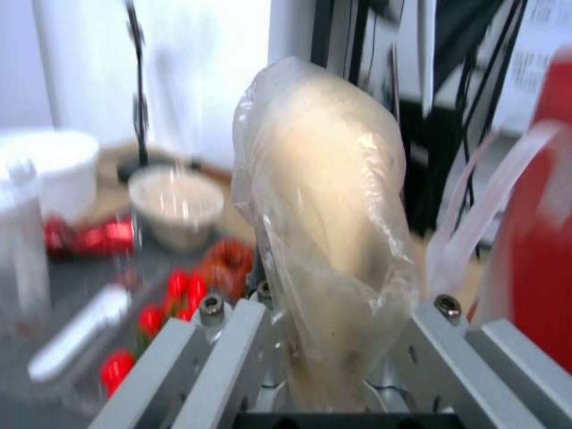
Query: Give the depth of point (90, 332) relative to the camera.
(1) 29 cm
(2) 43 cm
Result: 1
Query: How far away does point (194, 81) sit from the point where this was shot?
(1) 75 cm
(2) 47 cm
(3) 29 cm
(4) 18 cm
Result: 1
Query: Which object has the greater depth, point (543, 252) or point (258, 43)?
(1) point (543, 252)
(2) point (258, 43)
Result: 2
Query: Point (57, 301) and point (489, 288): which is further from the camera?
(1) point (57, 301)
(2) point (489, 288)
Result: 1
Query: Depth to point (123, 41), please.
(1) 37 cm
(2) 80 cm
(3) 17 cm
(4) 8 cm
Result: 2
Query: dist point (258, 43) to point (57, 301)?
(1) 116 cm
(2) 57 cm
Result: 2
